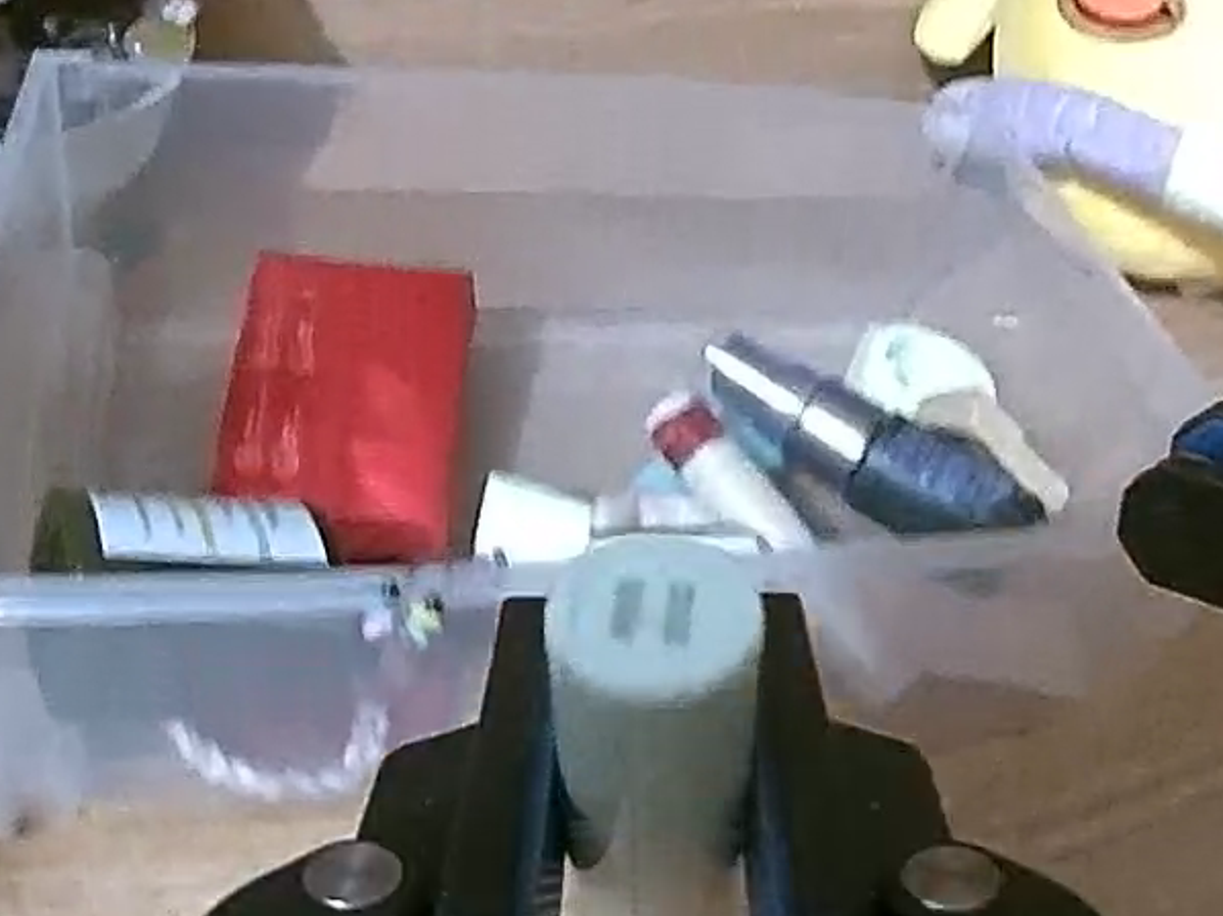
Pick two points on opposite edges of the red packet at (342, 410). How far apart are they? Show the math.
Actual span ~ 5.4 cm
Edge pixels: (226, 398), (458, 422)
Span in the image = sqrt((458 - 226)**2 + (422 - 398)**2) = 233 px
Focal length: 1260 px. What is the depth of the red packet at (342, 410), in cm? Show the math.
Depth = focal length * actual span / span in the image = 1260 * 5.4 / 233 = 29.2 cm
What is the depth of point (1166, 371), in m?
0.272
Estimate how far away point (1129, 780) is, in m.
0.266
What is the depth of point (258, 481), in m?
0.264
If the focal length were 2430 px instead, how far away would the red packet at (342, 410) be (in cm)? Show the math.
Depth = focal length * actual span / span in the image = 2430 * 5.4 / 233 = 56.3 cm
